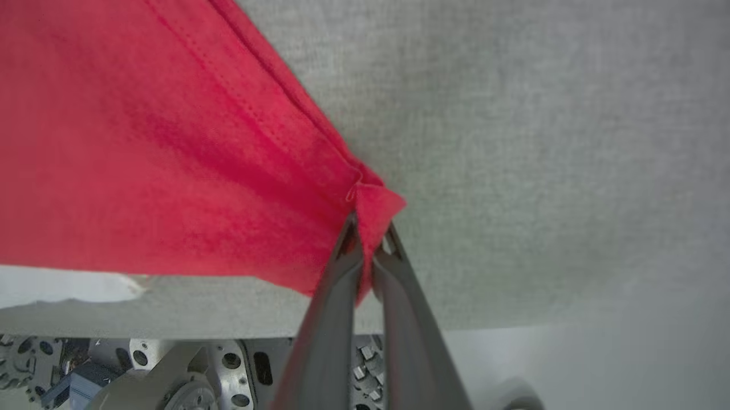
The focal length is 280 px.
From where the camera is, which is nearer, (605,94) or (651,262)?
(605,94)

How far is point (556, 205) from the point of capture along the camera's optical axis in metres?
0.108

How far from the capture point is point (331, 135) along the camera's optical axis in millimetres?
96

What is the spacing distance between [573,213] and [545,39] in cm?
6.6

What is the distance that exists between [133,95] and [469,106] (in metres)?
0.115

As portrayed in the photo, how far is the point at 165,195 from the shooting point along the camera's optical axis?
10.4 cm

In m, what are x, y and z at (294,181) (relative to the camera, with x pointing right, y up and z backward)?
(-0.025, 0.008, -0.102)

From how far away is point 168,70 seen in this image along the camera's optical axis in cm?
8.9

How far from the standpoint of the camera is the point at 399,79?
0.091m

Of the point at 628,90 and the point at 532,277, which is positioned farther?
the point at 532,277

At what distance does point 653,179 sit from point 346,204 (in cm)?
11.9

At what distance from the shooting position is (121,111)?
9.3cm

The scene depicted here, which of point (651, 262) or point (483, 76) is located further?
point (651, 262)

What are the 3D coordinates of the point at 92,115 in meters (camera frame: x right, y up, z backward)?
(-0.095, 0.030, -0.094)

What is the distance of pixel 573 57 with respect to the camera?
88 mm

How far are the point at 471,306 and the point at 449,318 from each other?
1.2 centimetres

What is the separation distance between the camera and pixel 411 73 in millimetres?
91

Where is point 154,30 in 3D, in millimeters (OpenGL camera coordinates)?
(-66, 54, -85)

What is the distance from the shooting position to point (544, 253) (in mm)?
116

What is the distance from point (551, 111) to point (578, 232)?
0.052 metres

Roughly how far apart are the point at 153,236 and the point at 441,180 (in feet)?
0.380
